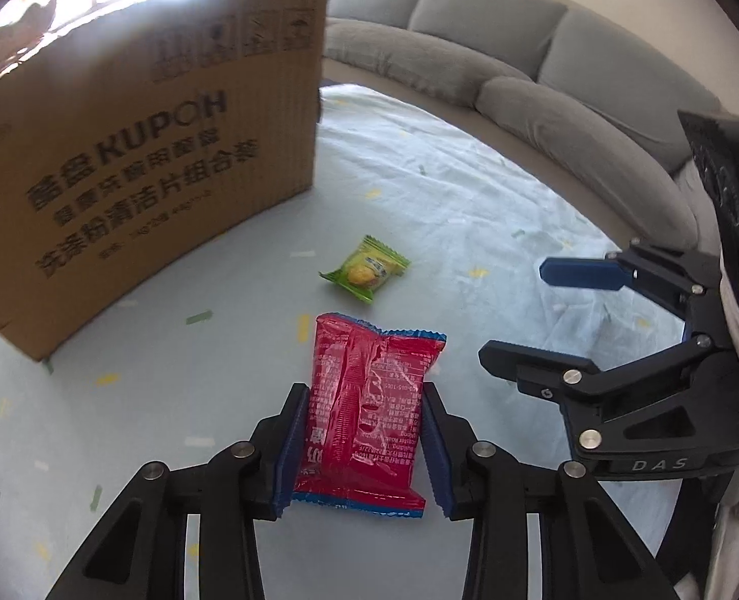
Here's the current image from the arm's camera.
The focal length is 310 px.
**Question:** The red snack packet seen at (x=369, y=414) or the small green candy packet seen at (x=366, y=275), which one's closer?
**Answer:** the red snack packet

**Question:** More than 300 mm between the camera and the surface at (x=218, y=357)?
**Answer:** nope

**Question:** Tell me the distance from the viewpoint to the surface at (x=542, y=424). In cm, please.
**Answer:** 13.5 cm

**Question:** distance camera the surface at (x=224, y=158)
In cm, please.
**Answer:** 14.1 cm

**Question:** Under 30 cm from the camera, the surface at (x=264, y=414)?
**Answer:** yep

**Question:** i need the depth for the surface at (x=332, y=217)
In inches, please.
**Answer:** 7.8 in

